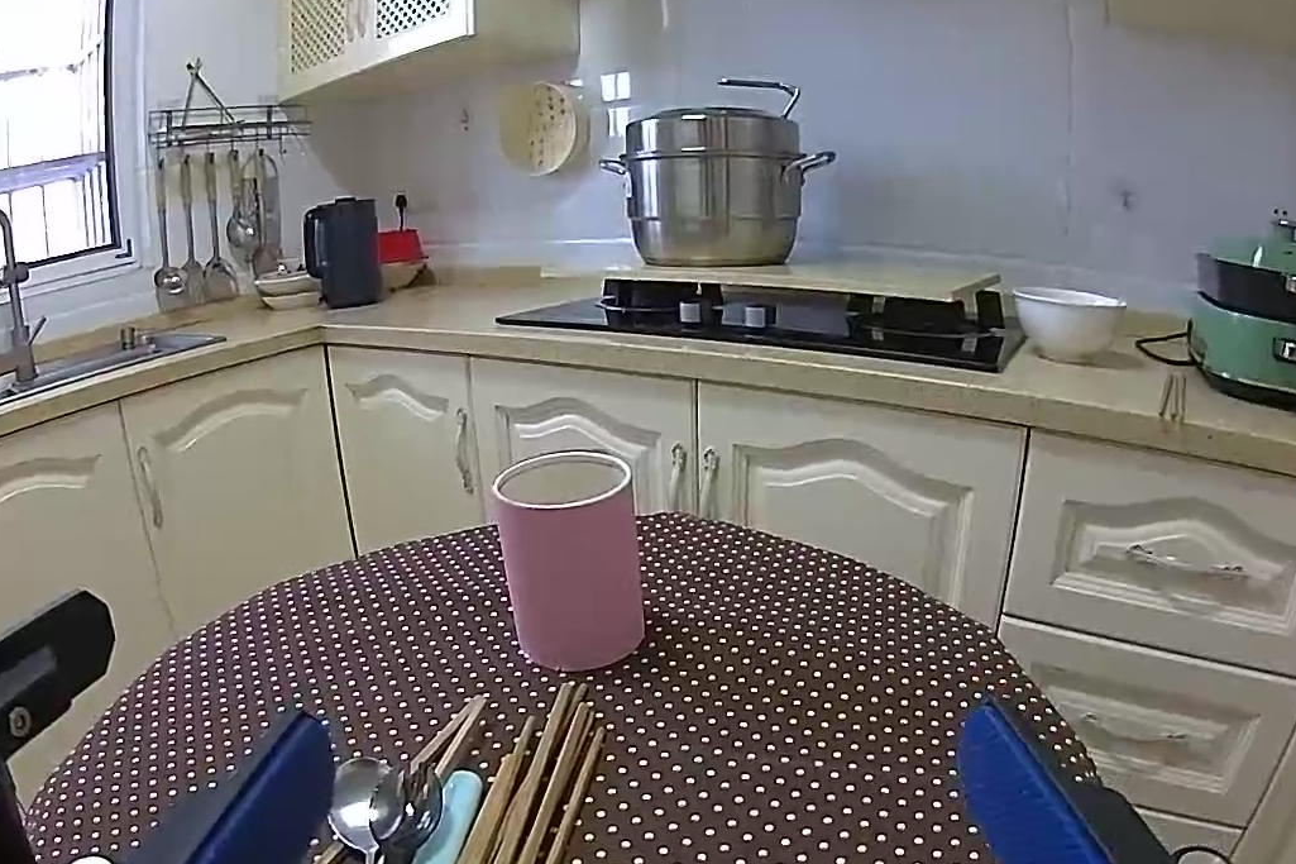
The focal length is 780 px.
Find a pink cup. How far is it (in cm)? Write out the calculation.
Position in the image: (573, 559)
Endpoints: (504, 566), (639, 555)
Span in the image = sqrt((639 - 504)^2 + (566 - 555)^2) = 135 px
True span ≈ 7.8 cm
Depth = focal length * true span / span in the image = 780 * 7.8 / 135 = 45.1 cm
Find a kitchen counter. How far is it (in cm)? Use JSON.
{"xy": [1085, 401], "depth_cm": 71.3}
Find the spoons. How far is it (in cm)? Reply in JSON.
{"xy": [390, 803], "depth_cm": 31.6}
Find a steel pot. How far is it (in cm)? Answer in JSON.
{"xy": [718, 192], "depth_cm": 110.7}
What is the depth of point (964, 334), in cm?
100.7
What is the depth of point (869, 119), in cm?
126.2
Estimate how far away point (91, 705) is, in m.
1.07
